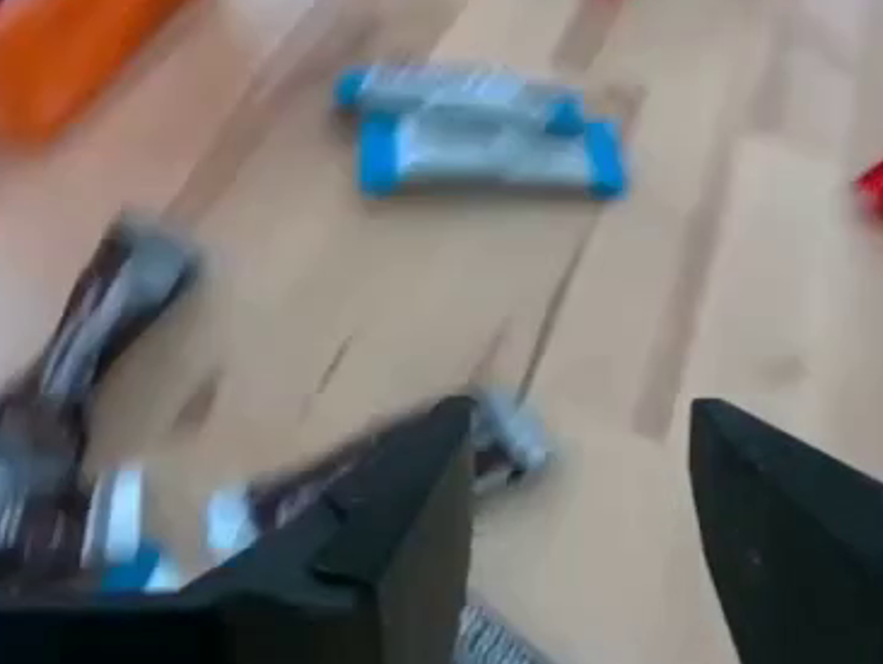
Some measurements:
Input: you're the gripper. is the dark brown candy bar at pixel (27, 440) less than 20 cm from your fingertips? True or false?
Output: True.
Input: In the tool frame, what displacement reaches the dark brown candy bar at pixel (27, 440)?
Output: 13.0 cm left / 4.3 cm down / 7.0 cm forward.
